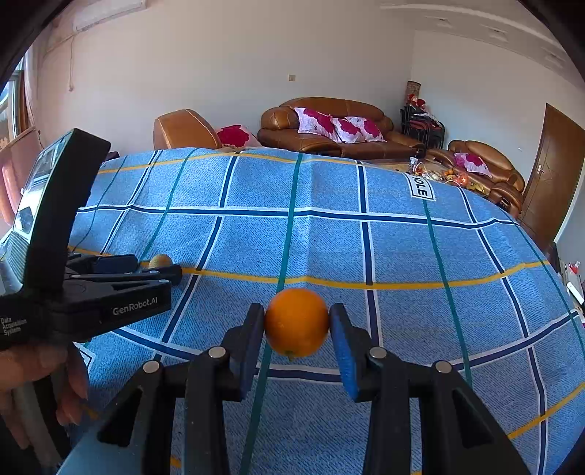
the point at column 272, row 373 z distance from camera: 5.0 inches
the point at column 307, row 75 camera range: 84.7 inches
closer one (the point at column 124, row 356, the point at column 345, row 181): the point at column 124, row 356
estimated 3D distance, the point at column 124, row 356 to the point at column 372, row 328: 7.6 inches
the point at column 436, row 189 camera range: 9.4 inches
distance camera to the point at column 469, row 141: 91.3 inches
